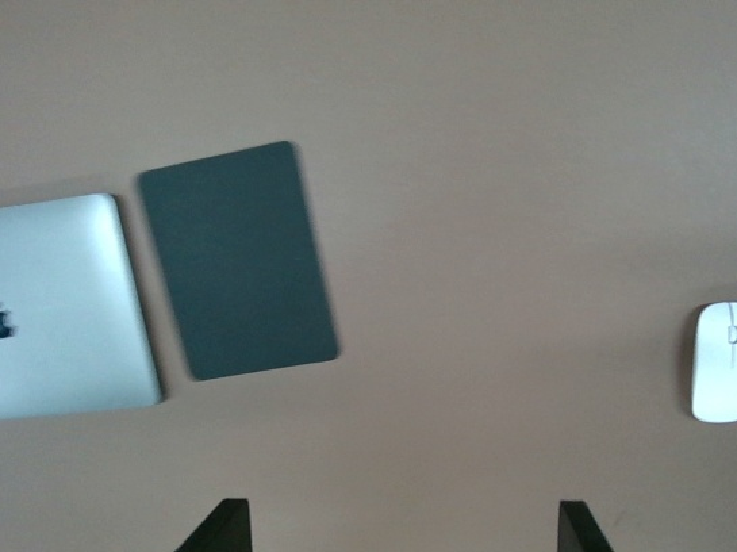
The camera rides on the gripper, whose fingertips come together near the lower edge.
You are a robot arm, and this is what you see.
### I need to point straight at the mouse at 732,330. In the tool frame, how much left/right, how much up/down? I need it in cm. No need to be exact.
27 right, 4 up

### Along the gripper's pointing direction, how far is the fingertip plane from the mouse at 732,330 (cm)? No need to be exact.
29

